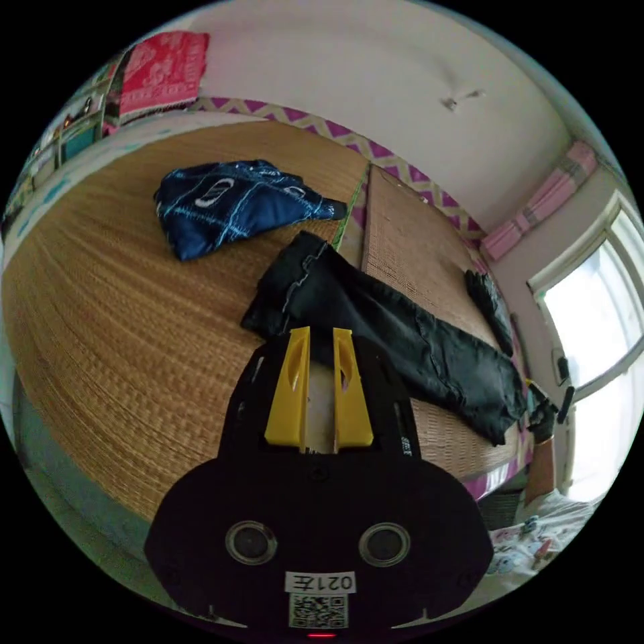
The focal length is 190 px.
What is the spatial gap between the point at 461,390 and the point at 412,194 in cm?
182.4

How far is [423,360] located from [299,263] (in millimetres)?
375

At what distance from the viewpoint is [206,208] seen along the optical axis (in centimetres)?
27.3

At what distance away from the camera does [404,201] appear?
44.63 inches

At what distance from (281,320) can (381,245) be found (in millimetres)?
484

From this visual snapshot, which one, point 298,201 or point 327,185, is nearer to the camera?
point 298,201

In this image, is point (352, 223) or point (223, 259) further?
point (352, 223)

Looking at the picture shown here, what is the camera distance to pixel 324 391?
0.315 m

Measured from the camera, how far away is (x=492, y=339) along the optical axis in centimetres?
75.2

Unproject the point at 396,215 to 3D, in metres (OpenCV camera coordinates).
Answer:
(0.386, -0.612, 0.869)

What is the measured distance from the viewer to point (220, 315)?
0.899 ft

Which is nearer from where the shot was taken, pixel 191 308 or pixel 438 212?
pixel 191 308

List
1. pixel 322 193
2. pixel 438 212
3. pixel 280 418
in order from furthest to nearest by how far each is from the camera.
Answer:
pixel 438 212 > pixel 322 193 > pixel 280 418

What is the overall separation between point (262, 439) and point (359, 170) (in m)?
1.534

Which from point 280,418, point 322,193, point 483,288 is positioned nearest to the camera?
point 280,418

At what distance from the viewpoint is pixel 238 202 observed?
29.0 cm

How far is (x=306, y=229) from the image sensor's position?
0.449 m

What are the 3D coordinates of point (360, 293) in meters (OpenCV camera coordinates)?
(0.082, -0.082, 0.426)

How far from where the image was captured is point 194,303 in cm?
26.3

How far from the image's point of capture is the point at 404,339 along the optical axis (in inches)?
17.24

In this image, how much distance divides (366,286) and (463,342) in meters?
0.446

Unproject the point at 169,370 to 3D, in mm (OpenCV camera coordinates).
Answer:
(-216, 57, 207)

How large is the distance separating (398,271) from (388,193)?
89.6 centimetres
